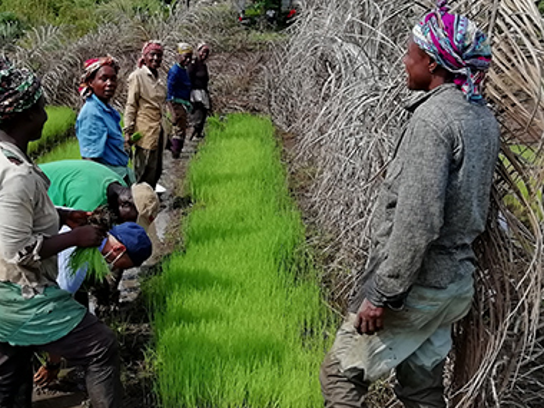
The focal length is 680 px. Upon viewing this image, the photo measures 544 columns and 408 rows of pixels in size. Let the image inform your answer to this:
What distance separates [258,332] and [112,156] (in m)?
1.57

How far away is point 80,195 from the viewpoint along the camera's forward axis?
9.97ft

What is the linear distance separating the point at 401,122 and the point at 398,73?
0.25 meters

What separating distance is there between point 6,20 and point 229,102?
773 cm

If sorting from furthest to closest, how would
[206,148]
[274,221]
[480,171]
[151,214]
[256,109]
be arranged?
1. [256,109]
2. [206,148]
3. [274,221]
4. [151,214]
5. [480,171]

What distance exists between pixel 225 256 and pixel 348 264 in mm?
864

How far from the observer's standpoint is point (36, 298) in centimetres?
246

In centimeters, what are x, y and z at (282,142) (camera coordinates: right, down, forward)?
(14, -90, 1002)

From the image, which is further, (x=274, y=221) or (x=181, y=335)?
(x=274, y=221)

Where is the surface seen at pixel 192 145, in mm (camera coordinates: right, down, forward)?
(-1193, -876, 10103)

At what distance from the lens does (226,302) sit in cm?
407

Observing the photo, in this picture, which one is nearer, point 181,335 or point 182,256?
point 181,335

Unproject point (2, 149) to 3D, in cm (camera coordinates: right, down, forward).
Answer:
(-97, -20, 236)

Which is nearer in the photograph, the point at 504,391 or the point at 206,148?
the point at 504,391

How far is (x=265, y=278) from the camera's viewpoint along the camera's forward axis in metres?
4.44

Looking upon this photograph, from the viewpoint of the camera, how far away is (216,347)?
351 centimetres

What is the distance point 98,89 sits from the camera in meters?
4.30

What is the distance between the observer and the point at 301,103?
8438 millimetres

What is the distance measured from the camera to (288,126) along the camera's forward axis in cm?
1078

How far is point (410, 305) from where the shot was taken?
233 centimetres

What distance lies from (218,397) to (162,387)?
279mm

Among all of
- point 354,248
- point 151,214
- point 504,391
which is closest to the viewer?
point 504,391

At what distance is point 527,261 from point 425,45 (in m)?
0.97
